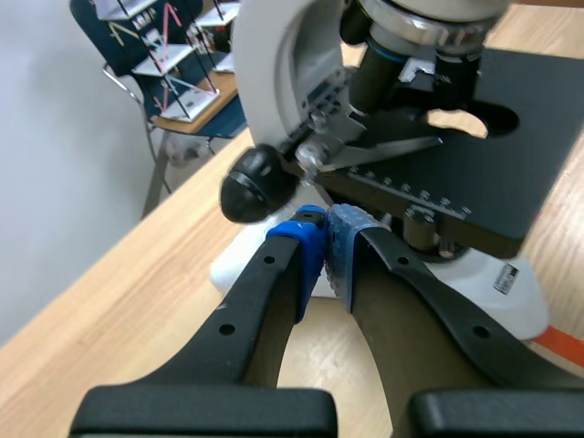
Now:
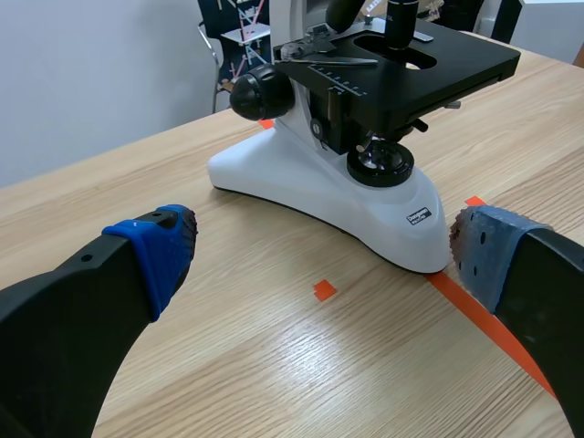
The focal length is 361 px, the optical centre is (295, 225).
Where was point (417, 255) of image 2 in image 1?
[520, 325]
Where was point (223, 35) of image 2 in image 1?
[134, 71]
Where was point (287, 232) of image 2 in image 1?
[340, 328]
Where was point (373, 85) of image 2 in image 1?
[468, 190]
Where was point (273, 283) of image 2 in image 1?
[357, 410]
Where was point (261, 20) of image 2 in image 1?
[171, 41]
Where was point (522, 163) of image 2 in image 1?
hidden
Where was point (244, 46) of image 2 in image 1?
[163, 77]
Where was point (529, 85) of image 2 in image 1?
[503, 42]
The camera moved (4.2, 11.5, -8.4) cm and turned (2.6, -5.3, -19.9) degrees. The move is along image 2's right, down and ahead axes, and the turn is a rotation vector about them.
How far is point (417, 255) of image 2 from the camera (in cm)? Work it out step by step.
Match in image 1: (520, 325)
Lens distortion: small
With the camera's turn undone = (520, 325) rotated by (-2.6, 5.3, 19.9) degrees = (518, 432)
Disparity in y = 432 - 255 = 177 px
Pixels from centre = 432 - 225 = 207 px
Depth = (focal length * move down - pixels from centre * move ahead) / disparity = (361 * 11.5 - 207 * (-8.4)) / 177 = (4151.5 - (-1738.8)) / 177 = 5890.3 / 177 = 33.3 cm
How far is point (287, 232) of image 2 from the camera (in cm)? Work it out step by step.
Match in image 1: (340, 328)
Lens distortion: small
With the camera's turn undone = (340, 328) rotated by (-2.6, 5.3, 19.9) degrees = (333, 362)
Disparity in y = 362 - 232 = 130 px
Pixels from centre = 362 - 225 = 137 px
Depth = (focal length * move down - pixels from centre * move ahead) / disparity = (361 * 11.5 - 137 * (-8.4)) / 130 = (4151.5 - (-1150.8)) / 130 = 5302.3 / 130 = 40.8 cm
